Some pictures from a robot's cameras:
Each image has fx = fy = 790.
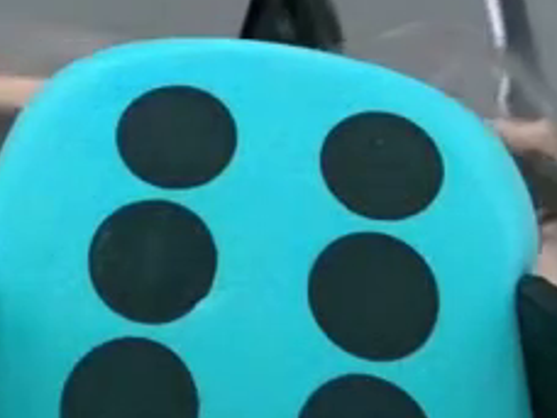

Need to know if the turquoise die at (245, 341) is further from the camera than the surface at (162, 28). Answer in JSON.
{"value": false}

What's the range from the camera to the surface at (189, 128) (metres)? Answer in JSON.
{"value_m": 0.107}

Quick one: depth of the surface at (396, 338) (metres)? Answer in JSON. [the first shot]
{"value_m": 0.101}

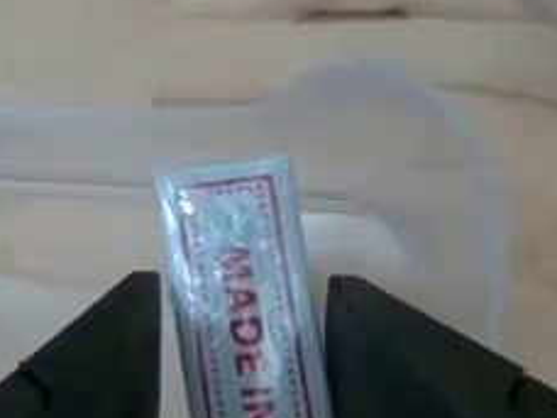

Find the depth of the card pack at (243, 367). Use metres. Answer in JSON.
{"value_m": 0.101}

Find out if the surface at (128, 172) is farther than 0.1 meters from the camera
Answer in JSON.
{"value": true}

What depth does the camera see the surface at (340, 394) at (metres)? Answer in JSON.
{"value_m": 0.100}

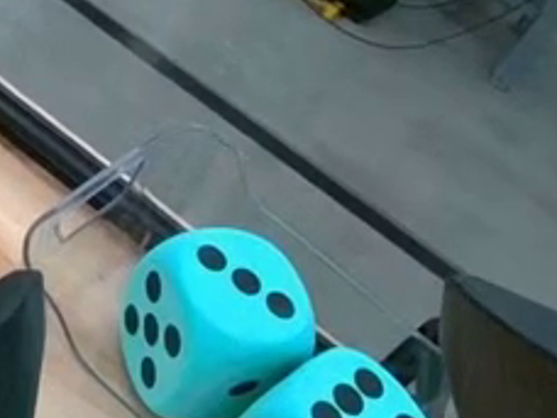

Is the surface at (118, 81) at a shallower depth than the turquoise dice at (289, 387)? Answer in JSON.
{"value": false}

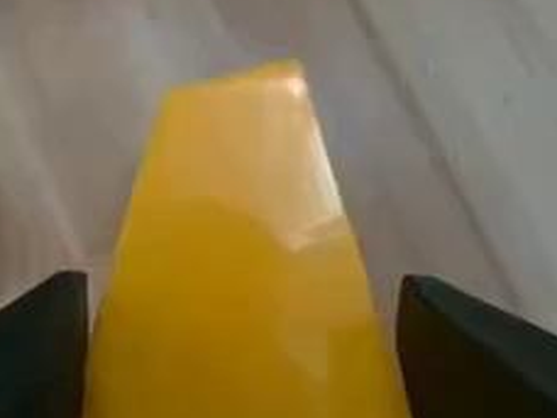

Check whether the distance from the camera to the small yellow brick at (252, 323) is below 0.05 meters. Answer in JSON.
{"value": false}

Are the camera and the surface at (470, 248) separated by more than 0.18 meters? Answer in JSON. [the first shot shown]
{"value": false}

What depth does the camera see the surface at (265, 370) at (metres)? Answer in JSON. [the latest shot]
{"value_m": 0.103}

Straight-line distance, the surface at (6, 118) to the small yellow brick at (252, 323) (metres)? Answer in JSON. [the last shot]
{"value_m": 0.057}

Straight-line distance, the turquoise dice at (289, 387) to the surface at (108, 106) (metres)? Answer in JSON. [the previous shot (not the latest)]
{"value_m": 1.675}

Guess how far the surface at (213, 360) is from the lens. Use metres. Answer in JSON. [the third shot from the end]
{"value_m": 0.100}

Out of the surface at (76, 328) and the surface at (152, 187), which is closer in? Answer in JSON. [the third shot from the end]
{"value": "surface at (76, 328)"}

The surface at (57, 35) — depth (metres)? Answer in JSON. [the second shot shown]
{"value_m": 0.222}

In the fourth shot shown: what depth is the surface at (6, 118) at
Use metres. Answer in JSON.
{"value_m": 0.128}

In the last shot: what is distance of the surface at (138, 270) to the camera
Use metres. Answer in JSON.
{"value_m": 0.103}

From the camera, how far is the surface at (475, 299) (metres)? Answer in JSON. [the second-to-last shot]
{"value_m": 0.101}

